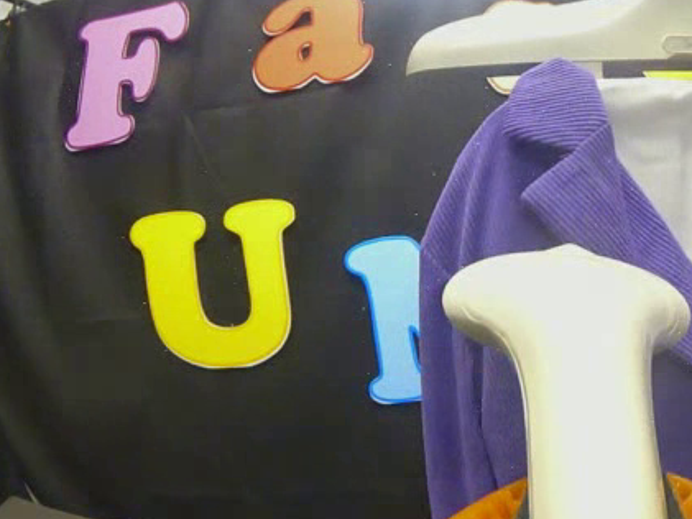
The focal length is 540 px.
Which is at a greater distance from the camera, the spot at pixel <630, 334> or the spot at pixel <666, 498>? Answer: The spot at pixel <630, 334>
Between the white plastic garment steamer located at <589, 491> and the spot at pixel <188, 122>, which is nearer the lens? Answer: The white plastic garment steamer located at <589, 491>
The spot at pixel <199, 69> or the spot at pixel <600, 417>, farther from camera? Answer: The spot at pixel <199, 69>
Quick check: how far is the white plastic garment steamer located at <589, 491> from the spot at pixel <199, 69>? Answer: 1.035 metres
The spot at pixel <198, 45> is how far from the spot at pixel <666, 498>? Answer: 1.082 metres
